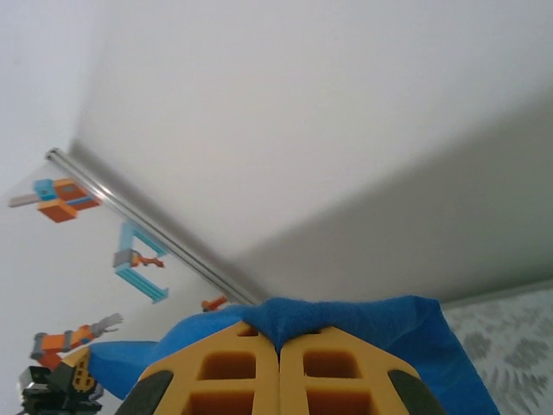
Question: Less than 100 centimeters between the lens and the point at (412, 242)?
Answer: yep

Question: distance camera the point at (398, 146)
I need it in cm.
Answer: About 60.4 centimeters.

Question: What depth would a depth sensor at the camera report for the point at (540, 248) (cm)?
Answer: It's 64.1 centimeters away.

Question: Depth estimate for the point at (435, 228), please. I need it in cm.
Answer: 69.4 centimeters.

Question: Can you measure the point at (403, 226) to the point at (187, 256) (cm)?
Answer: They're about 62.5 centimeters apart.

